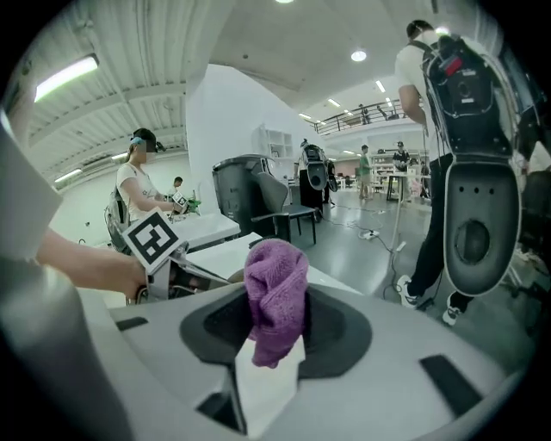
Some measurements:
camera-nearest of point (287,152) and the cloth located at (276,293) - the cloth located at (276,293)
greater camera distance (point (261,112), point (178,282)) - point (261,112)
point (325,265) camera distance - 105 centimeters
point (243,170) distance from lens - 118 centimeters
range to point (271,228) - 145 centimeters
point (243,170) / point (261,112) distance - 199 centimeters
depth to point (319,247) - 134 centimeters
spatial distance point (325,265) to the cloth located at (276,293) - 113 centimeters
